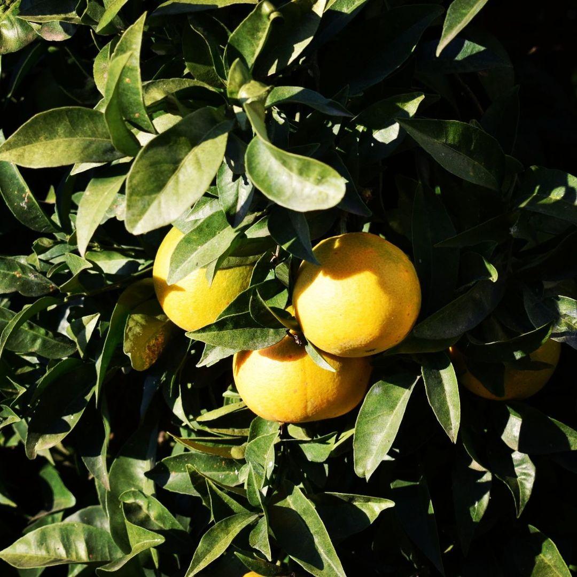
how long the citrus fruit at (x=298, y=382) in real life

about 0.074 m

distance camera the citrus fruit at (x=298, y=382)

about 0.548 m

